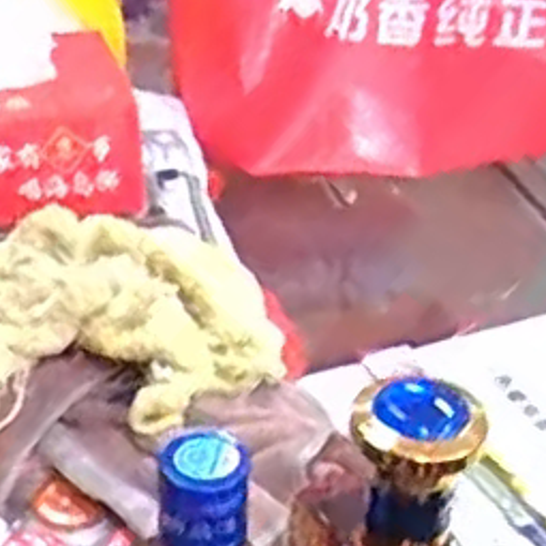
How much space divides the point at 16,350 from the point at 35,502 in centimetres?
7.0

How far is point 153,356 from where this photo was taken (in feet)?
1.806

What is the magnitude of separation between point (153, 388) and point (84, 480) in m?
0.051

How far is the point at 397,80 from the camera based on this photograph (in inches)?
40.26

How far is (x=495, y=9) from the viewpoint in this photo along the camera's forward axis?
3.100 ft

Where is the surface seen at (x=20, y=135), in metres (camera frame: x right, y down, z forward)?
(-0.130, -0.070, 0.640)

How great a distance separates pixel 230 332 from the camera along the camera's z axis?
598mm

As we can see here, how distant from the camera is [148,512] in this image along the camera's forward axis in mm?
514

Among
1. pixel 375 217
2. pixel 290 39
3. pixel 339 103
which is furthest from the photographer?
pixel 375 217

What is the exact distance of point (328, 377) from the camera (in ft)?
2.565

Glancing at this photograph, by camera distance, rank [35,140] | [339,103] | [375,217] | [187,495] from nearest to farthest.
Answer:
[187,495] → [35,140] → [339,103] → [375,217]

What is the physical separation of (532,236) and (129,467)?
0.606m

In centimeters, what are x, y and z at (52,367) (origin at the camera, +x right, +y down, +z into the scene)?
(-10.0, 4.3, 55.2)

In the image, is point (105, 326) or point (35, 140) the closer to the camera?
point (105, 326)

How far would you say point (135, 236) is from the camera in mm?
616

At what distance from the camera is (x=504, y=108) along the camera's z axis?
3.268ft

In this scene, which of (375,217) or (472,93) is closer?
(472,93)

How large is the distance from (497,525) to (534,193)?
16.85 inches

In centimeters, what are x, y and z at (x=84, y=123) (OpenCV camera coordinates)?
(-9.9, -7.9, 65.3)

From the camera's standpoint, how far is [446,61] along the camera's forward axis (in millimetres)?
997

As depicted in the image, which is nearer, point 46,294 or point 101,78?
point 46,294

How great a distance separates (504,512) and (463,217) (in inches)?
19.77

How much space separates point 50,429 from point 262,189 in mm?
753
